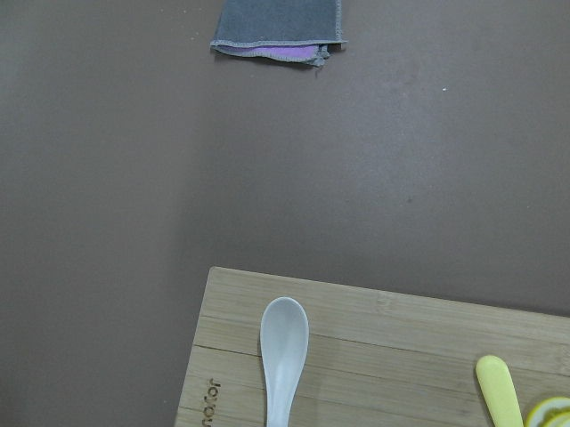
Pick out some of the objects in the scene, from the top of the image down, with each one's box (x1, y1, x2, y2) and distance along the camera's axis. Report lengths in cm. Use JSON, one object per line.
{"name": "gray cloth", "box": [210, 0, 344, 65], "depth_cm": 43.2}
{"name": "wooden cutting board", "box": [175, 268, 570, 427], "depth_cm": 30.8}
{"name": "white spoon", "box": [260, 297, 309, 427], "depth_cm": 30.6}
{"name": "yellow knife handle", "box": [476, 355, 524, 427], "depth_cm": 28.7}

